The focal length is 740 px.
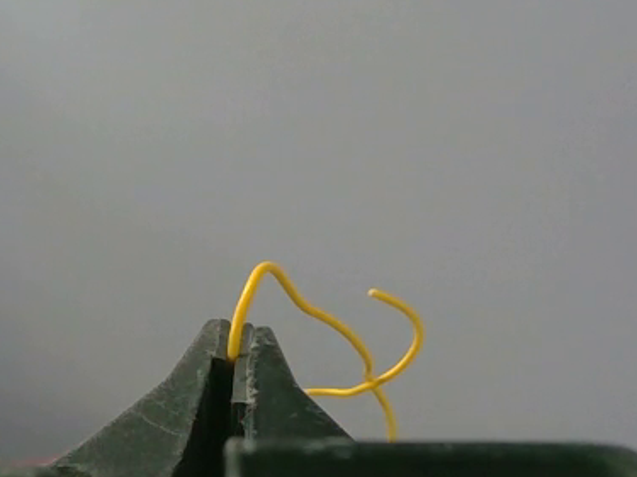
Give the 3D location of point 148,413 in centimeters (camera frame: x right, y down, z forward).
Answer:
(-2.2, 2.3, 9.5)

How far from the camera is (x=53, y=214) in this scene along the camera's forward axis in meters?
0.764

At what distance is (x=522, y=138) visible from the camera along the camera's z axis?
0.549 meters

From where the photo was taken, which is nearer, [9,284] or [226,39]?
[226,39]

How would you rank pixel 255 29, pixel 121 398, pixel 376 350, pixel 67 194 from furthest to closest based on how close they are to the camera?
pixel 121 398, pixel 67 194, pixel 376 350, pixel 255 29

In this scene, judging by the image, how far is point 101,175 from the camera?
0.719 meters

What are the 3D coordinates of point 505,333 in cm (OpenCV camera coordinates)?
(15.1, 7.8, 61.0)

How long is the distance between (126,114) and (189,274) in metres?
0.165

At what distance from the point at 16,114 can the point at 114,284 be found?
0.659ft

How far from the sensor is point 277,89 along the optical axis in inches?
24.02

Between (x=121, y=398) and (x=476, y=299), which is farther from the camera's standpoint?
(x=121, y=398)

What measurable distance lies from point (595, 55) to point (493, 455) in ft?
1.726

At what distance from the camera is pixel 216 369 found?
11.4 cm

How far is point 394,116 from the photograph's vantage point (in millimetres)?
580

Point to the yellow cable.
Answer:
(372, 384)

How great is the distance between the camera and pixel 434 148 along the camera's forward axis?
0.577 meters

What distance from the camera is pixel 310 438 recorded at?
0.279 ft

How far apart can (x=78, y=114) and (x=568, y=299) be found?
47.1cm
